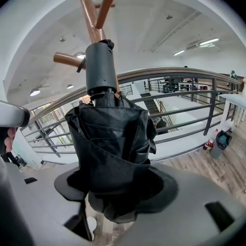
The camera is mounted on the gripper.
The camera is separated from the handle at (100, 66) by 7.0 cm.
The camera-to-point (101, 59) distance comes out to 6.9 cm.
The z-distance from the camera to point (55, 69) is 266.0 cm.
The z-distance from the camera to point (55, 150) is 106.1 cm.
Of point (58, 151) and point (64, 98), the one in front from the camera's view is point (64, 98).
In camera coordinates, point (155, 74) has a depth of 53.6 cm.
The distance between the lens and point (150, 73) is 53.4 cm.
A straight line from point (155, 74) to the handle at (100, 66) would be 65.3 cm long.
